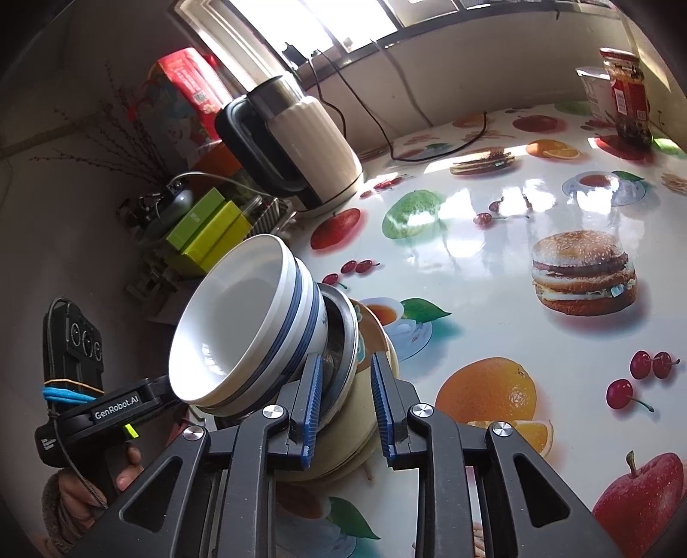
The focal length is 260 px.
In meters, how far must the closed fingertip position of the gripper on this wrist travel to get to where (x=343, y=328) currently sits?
0.021

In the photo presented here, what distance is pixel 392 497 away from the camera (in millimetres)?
122

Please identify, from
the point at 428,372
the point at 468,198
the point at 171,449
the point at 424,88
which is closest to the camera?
the point at 171,449

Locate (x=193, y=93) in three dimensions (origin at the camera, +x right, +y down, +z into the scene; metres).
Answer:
(-0.347, -0.458, 0.408)

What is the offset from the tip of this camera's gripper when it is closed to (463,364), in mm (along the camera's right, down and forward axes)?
(77, 11, 25)

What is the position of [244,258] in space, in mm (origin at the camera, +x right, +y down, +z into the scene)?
(-68, -23, 172)

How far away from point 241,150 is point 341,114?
332mm

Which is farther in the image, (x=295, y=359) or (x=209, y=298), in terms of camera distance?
(x=209, y=298)

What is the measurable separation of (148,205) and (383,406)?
0.640m

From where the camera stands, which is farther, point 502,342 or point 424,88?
point 424,88

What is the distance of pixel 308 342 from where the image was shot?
12.1cm

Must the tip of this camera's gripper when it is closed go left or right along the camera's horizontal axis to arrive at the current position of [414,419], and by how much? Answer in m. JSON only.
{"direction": "right", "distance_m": 0.021}

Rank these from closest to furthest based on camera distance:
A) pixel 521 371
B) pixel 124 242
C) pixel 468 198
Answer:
pixel 521 371, pixel 468 198, pixel 124 242

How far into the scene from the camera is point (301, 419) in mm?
77

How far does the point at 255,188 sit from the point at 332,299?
0.517 meters

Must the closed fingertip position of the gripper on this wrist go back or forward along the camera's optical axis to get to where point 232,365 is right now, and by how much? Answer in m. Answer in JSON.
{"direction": "forward", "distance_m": 0.030}

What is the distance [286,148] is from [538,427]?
41.8cm

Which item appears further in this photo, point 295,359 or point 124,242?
point 124,242

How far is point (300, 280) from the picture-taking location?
12.6 centimetres

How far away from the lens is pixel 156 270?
0.730 metres

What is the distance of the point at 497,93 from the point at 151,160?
39.31 inches

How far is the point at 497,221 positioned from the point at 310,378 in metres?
0.215

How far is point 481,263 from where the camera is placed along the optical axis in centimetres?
19.4

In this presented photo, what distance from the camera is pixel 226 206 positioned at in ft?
1.569

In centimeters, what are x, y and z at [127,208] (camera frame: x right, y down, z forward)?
(-85.1, -32.5, 74.2)

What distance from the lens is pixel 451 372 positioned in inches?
6.13

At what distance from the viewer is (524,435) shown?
10.4cm
